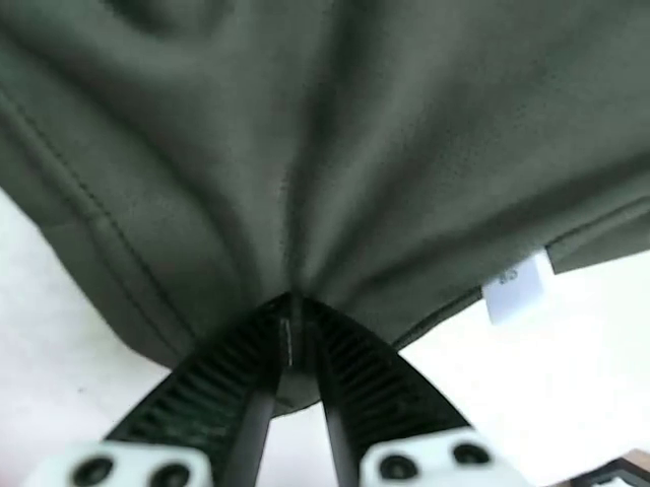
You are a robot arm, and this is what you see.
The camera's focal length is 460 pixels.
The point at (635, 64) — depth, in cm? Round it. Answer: 11cm
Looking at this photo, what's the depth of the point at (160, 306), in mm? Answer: 123mm
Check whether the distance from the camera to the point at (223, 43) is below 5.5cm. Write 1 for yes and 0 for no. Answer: 0
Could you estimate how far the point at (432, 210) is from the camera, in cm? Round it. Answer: 12cm
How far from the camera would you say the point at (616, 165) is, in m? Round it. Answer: 0.11m
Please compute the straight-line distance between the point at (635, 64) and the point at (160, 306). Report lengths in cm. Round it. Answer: 13cm
